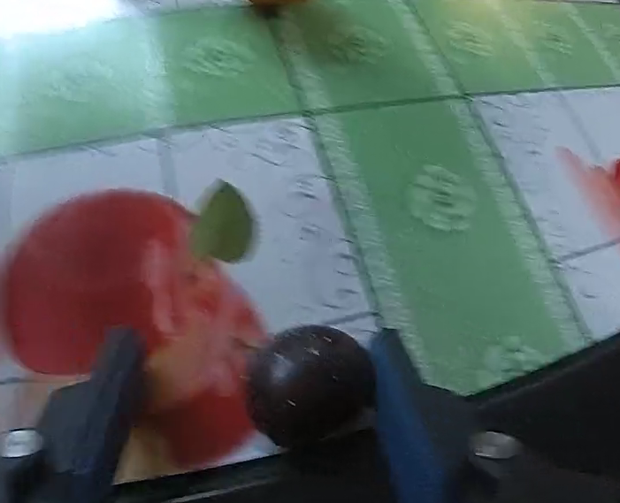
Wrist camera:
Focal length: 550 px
When point (369, 490) and point (302, 308) are compared by distance to the camera, the closer is point (369, 490).
When point (507, 13) and point (456, 240) are compared by distance to the camera, the closer is point (456, 240).
Relative to the camera, point (412, 304) sits at a depth of 0.144 m.
The distance from point (507, 13) to point (218, 362) is 0.195 m.
The camera is separated from point (218, 362) by 0.128 m.
The photo places point (282, 240) at a depth of 0.146 m.
Between point (412, 304) and point (282, 240), the distance is 0.039 m.
